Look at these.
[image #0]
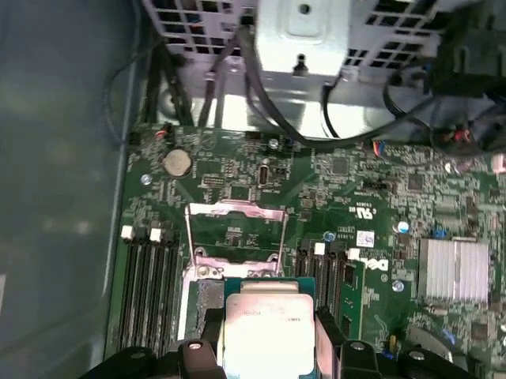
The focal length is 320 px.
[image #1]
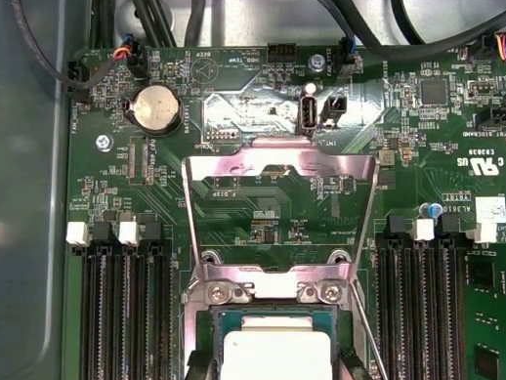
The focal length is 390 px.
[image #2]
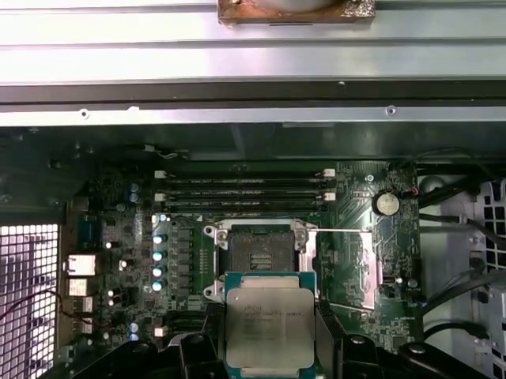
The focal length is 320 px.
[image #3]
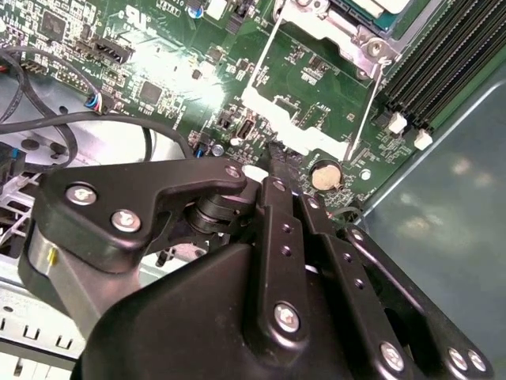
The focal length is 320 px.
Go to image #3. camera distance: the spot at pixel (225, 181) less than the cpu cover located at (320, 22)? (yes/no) yes
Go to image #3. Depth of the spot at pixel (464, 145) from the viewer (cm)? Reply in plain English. Roughly 17.4 cm from the viewpoint.
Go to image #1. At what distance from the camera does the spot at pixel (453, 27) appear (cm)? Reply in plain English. It's roughly 19.1 cm from the lens.
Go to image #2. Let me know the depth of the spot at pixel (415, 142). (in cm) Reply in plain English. The camera is 22.3 cm from the spot at pixel (415, 142).
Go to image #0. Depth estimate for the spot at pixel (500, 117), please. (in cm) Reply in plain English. Looks like 23.1 cm.
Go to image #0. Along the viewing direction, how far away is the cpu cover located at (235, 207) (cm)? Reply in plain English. I'd say 23.3 cm.
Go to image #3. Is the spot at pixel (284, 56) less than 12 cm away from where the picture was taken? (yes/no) no
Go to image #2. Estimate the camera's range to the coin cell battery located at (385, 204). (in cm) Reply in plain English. The depth is 27.8 cm.
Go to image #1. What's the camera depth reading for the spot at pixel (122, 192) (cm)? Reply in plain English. Roughly 16.9 cm.
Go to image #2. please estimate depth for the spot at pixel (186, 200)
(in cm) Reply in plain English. About 28.5 cm from the camera.
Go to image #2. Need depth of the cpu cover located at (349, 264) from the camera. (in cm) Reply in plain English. 28.0 cm, roughly.
